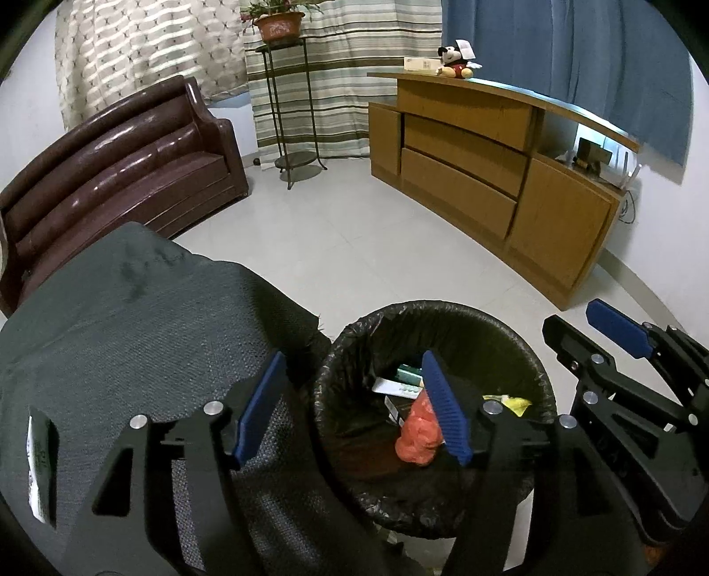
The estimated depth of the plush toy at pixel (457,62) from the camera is 816 millimeters.
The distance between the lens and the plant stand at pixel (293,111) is 1537 millimeters.
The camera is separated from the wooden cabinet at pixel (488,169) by 847 millimeters.
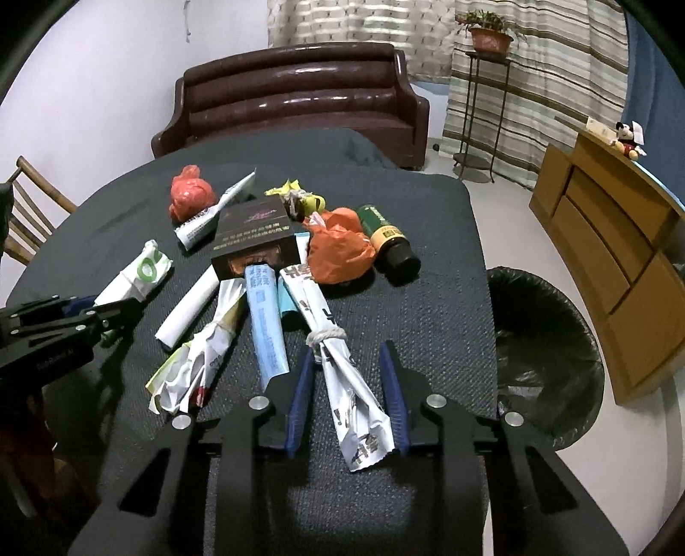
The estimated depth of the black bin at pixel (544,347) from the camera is 307 millimeters.
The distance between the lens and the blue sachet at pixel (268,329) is 120 millimeters.
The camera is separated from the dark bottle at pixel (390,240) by 157 millimeters.
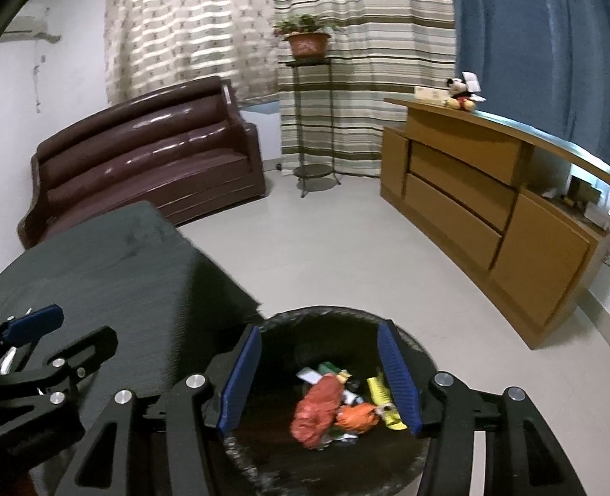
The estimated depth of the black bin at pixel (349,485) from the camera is 153 millimeters.
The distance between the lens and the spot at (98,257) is 325 millimeters.
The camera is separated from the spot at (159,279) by 230 millimeters.
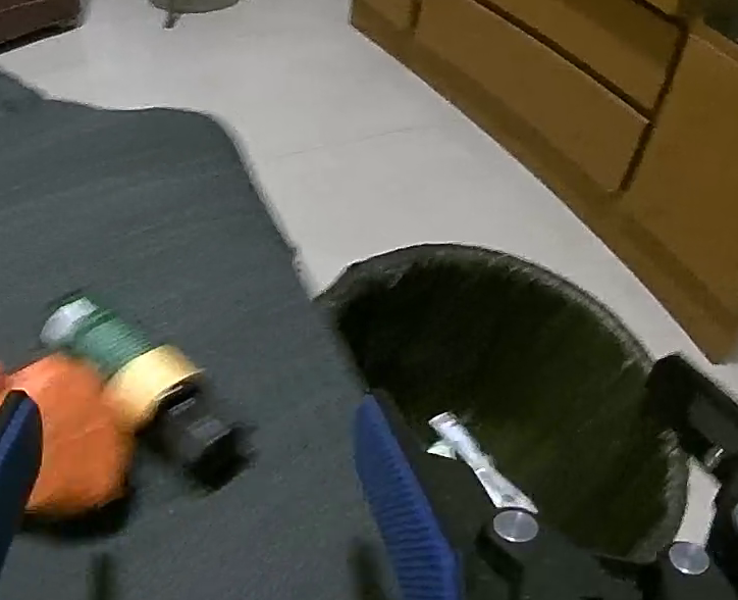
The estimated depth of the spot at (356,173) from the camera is 1223 millimeters.
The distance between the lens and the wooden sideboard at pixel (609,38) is 988 millimeters.
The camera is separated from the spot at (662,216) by 1034 millimeters.
